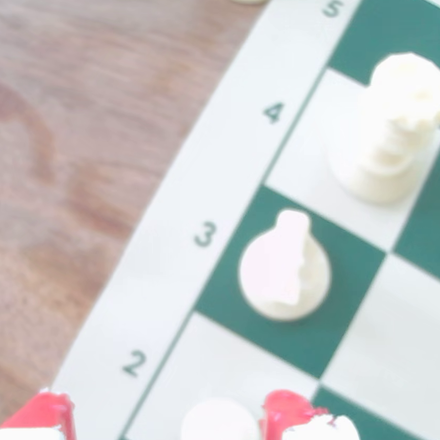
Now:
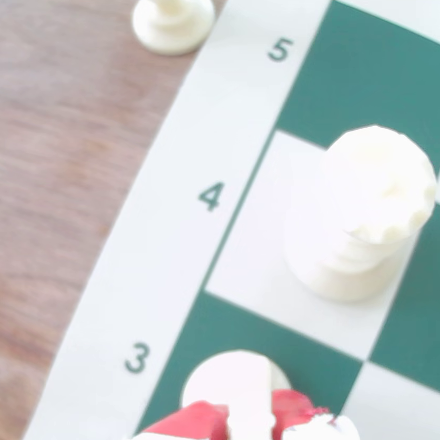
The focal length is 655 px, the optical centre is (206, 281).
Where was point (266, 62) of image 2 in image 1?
[320, 17]
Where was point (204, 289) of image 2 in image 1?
[264, 183]
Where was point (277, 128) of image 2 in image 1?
[327, 67]
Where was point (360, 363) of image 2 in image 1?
[385, 253]
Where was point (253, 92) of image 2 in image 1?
[311, 38]
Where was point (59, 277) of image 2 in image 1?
[143, 166]
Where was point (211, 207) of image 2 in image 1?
[272, 121]
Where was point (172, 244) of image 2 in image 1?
[240, 147]
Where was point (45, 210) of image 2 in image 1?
[135, 112]
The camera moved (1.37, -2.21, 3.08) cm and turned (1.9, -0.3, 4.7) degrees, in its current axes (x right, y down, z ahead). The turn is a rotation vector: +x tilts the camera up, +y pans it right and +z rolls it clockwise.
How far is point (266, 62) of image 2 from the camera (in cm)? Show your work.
In image 1: (320, 17)
Lens distortion: too large to triangulate
Depth ≈ 13.7 cm
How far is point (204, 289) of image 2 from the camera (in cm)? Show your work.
In image 1: (264, 183)
Lens distortion: small
Corrected for the turn = (264, 183) rotated by (-1.9, 0.3, -4.7) degrees = (260, 201)
Parallax in y = 201 - 289 = -88 px
Pixels from centre = 201 - 281 = -80 px
Depth = (focal length × move down - pixels from centre × move ahead) / parallax = (655 × (-2.21) - (-80) × 3.08) / (-88) = (-1447.55 - (-246.4)) / (-88) = -1201.15 / (-88) = 13.6 cm
